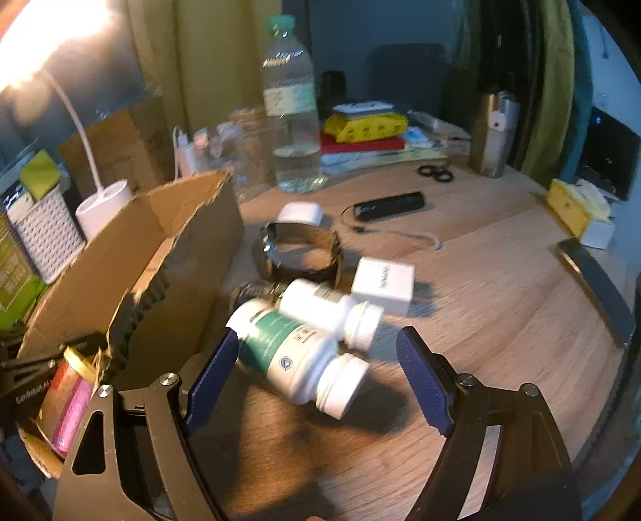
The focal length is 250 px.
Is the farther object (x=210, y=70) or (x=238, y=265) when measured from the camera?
(x=210, y=70)

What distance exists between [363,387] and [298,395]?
0.172 feet

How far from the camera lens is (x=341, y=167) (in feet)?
1.214

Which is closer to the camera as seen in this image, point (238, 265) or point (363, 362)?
point (363, 362)

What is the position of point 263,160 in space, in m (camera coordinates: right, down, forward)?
(-0.076, -0.143, 0.321)

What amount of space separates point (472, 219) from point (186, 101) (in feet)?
1.576

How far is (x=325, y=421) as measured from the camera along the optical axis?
0.118m

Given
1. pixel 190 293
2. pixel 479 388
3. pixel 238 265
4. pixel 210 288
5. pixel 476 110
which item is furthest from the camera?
pixel 476 110

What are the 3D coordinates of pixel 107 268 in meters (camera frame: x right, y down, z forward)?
(-0.199, 0.007, 0.171)

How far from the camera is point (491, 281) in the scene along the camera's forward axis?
0.180 metres

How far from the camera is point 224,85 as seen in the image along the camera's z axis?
32.2 centimetres

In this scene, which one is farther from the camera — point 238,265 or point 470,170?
point 470,170

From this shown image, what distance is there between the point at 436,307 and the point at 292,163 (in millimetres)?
231

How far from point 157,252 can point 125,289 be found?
2.34 inches

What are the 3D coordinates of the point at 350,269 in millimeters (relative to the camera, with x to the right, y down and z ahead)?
(28, 6, 207)

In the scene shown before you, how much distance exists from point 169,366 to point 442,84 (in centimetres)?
92.2

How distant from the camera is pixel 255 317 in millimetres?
120

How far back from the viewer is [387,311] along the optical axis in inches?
6.61

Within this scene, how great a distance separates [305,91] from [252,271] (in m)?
0.203

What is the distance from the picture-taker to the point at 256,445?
0.350ft

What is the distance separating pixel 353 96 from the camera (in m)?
0.498

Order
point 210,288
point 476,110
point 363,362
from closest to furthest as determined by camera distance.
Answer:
point 363,362
point 210,288
point 476,110

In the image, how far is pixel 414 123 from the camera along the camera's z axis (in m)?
0.473

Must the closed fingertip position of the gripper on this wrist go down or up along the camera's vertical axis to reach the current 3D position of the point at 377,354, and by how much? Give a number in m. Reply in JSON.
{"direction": "down", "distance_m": 0.023}

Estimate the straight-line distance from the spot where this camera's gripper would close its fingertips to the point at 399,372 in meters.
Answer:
0.060

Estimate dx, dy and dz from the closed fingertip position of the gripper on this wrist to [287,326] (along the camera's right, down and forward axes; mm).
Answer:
(-15, -6, -16)

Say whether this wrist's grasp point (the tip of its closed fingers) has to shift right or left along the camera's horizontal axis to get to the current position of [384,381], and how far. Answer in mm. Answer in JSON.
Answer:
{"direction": "right", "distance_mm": 40}
